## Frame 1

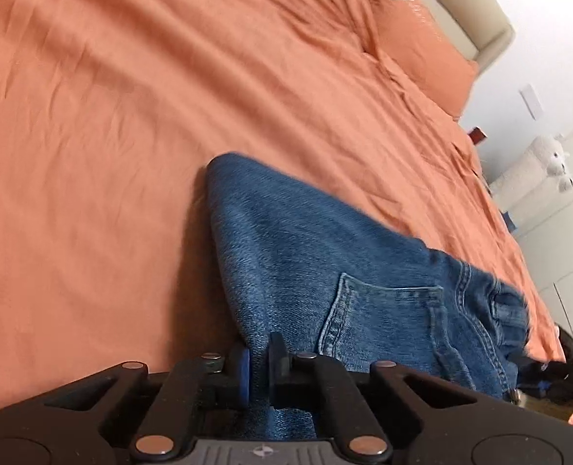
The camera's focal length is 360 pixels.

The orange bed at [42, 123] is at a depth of 166mm.
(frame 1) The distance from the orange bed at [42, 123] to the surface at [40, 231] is 72mm.
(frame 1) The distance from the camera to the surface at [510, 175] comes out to 1774mm.
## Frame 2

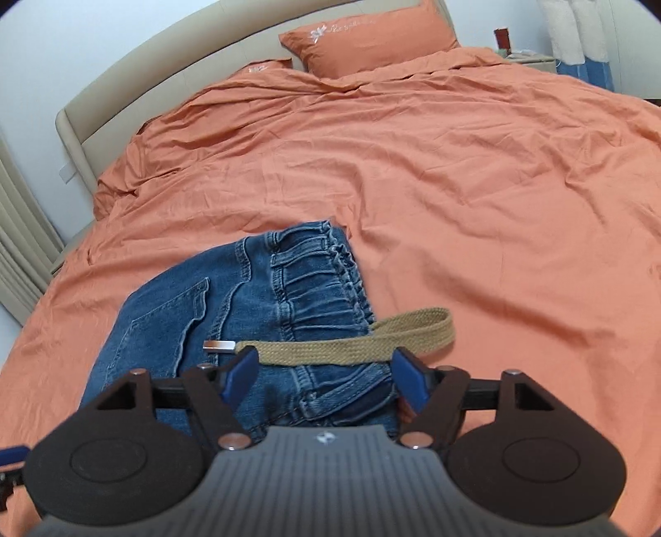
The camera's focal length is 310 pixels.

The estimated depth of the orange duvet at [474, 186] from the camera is 305mm.
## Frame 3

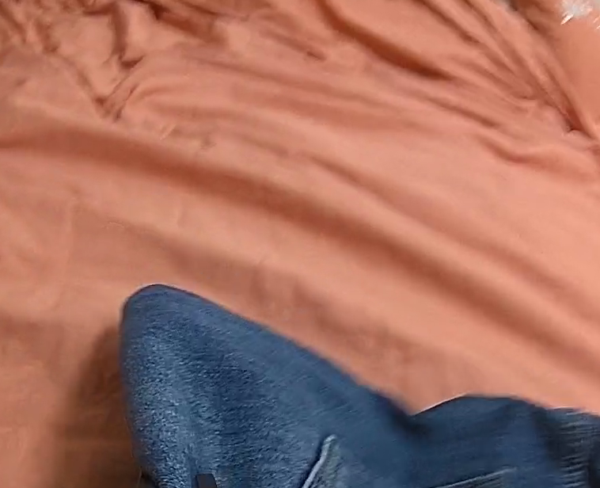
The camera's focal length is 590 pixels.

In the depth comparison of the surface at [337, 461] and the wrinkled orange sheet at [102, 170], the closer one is the surface at [337, 461].
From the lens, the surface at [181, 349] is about 186mm away.
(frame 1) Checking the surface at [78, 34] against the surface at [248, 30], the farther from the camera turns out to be the surface at [248, 30].
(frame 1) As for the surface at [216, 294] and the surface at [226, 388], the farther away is the surface at [216, 294].
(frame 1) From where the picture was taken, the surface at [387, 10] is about 976mm away.
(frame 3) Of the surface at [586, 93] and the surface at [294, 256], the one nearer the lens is the surface at [294, 256].
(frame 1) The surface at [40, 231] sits 139mm from the camera.
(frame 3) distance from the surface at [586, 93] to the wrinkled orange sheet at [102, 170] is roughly 1093mm
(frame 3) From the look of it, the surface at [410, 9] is 908mm from the camera.
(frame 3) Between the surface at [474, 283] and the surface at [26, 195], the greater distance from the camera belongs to the surface at [474, 283].
